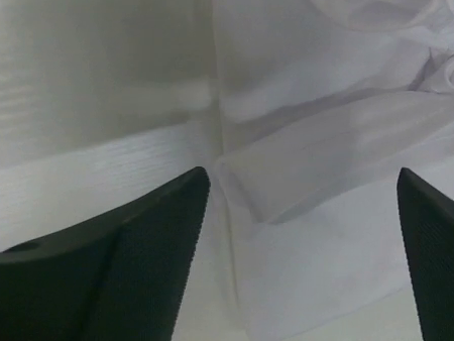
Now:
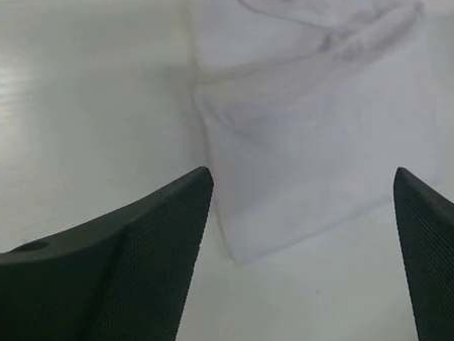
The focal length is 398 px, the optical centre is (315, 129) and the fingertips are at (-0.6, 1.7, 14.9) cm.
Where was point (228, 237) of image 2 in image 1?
[245, 309]
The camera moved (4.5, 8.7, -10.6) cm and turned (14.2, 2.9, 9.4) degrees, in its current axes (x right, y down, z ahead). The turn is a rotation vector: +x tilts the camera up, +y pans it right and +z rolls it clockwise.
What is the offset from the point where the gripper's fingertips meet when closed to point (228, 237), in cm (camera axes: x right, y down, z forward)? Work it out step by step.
In image 1: (245, 309)
Lens distortion: small
Corrected for the turn = (245, 309) rotated by (-14.2, -2.9, -9.4) degrees = (255, 462)
Disparity in y = 462 - 237 = 225 px
Pixels from centre = 462 - 129 = 333 px
Depth = (focal length · move down - pixels from centre · move ahead) / disparity = (398 · 8.7 - 333 · (-10.6)) / 225 = (3462.6 - (-3529.8)) / 225 = 6992.4 / 225 = 31.1 cm
Right of the camera = (x - centre x) · depth / focal length = (228 - 315) · 31.1 / 398 = -6.8 cm
Down from the camera = (y - centre y) · depth / focal length = (237 - 129) · 31.1 / 398 = 8.4 cm
From the fingertips = (right, down, depth) - fingertips = (-6.8, 8.4, 31.1) - (-0.6, 1.7, 14.9) = (-6.2, 6.7, 16.2) cm
Between the fingers? no
